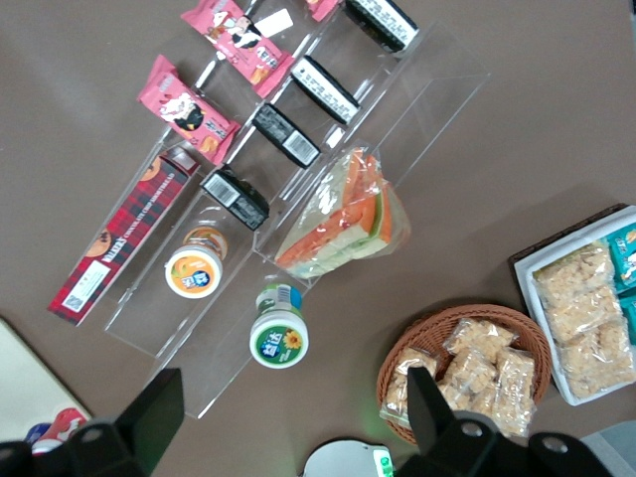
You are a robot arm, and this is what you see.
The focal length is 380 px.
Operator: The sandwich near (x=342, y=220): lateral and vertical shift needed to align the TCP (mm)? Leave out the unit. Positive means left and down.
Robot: (-25, -48)
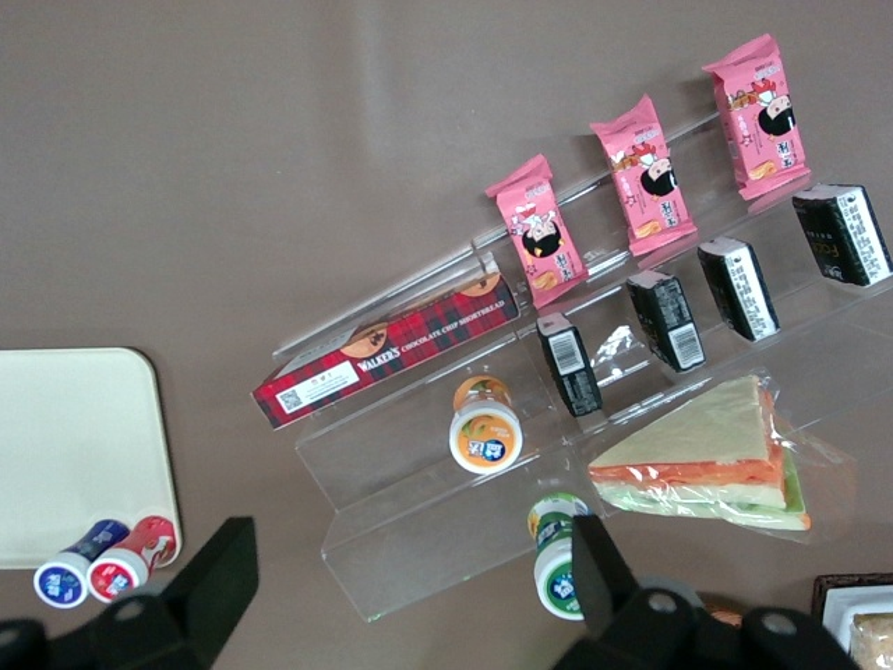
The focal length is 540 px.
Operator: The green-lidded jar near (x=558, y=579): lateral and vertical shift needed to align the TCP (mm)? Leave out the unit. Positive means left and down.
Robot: (-80, 137)
